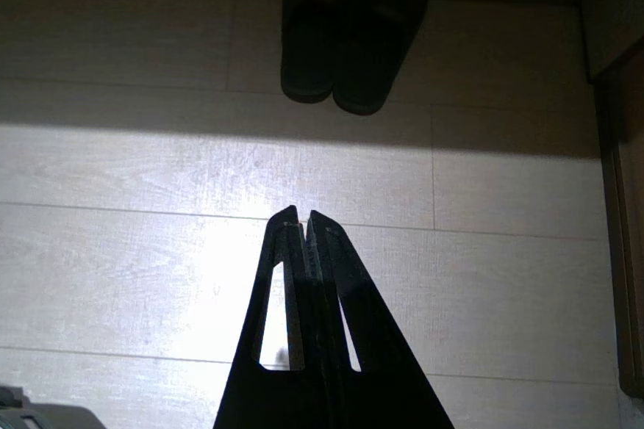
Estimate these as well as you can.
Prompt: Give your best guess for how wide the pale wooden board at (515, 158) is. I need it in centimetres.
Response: 24.2cm

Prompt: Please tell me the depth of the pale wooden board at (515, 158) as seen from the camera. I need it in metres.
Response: 0.681m

